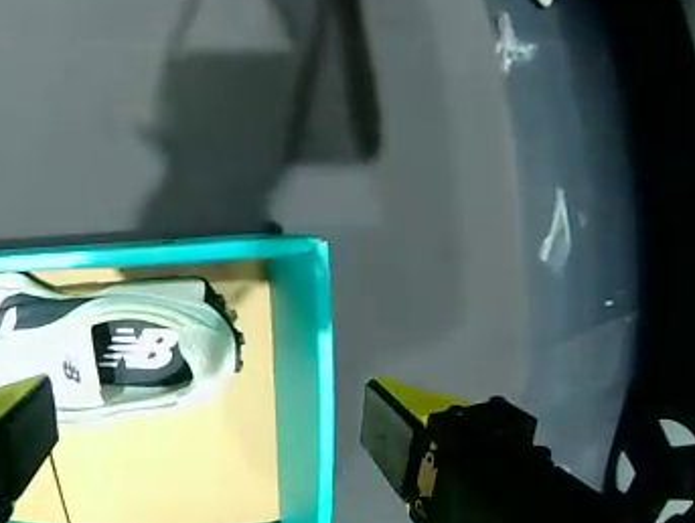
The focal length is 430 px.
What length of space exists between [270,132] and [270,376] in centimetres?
20.9

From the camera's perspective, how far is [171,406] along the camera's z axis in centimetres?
23.9

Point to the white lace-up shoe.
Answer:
(71, 349)

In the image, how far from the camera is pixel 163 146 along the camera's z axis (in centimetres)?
31.9

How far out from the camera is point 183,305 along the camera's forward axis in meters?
0.257

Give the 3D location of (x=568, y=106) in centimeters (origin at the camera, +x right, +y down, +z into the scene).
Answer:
(97.8, -60.5, 156.6)

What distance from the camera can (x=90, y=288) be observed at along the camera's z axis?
30.1cm

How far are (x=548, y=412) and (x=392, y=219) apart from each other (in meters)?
1.658

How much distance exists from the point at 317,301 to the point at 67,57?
0.298m

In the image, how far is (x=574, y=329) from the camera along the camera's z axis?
5.394 feet

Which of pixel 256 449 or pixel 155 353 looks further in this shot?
pixel 256 449

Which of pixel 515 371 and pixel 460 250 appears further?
pixel 515 371

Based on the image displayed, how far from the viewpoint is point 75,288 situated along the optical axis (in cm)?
29.6

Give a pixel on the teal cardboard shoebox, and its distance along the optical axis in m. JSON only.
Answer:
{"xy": [304, 394], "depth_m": 0.270}

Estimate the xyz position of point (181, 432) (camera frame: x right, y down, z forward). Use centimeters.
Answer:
(-13.6, 15.3, 33.4)

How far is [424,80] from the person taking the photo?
40.2 centimetres

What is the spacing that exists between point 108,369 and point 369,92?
32.6cm

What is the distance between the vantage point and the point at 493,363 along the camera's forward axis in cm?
45.6

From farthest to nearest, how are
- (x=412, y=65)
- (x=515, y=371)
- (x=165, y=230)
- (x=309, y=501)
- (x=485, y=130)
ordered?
(x=515, y=371), (x=485, y=130), (x=412, y=65), (x=165, y=230), (x=309, y=501)
